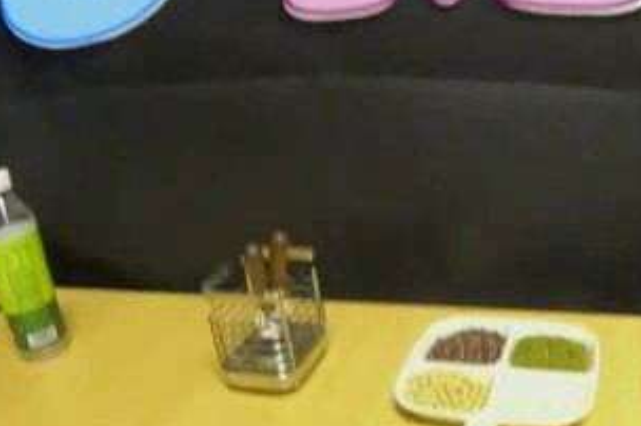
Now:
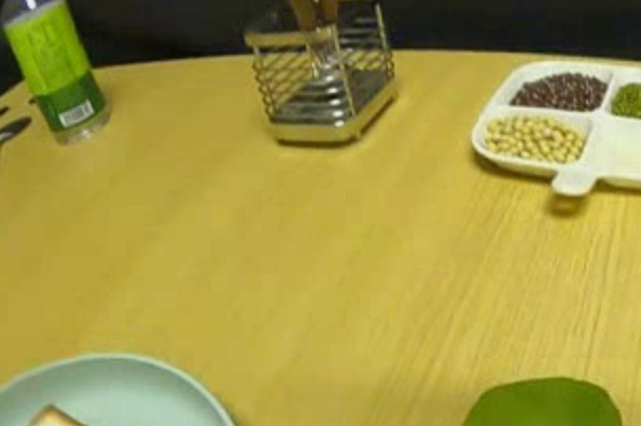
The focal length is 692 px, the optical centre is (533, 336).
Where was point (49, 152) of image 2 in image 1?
[16, 369]
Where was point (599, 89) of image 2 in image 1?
[500, 343]
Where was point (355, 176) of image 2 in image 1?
[297, 421]
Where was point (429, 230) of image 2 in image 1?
out of view
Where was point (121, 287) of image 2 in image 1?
out of view
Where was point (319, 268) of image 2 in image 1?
out of view
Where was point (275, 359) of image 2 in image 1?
out of view
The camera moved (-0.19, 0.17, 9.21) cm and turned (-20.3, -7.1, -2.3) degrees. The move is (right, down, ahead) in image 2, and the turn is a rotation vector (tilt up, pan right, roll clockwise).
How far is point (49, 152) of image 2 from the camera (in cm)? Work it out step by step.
In image 1: (16, 369)
Lens distortion: too large to triangulate
Depth ≈ 50.9 cm
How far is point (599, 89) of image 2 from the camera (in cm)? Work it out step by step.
In image 1: (500, 343)
Lens distortion: too large to triangulate
Depth ≈ 49.5 cm
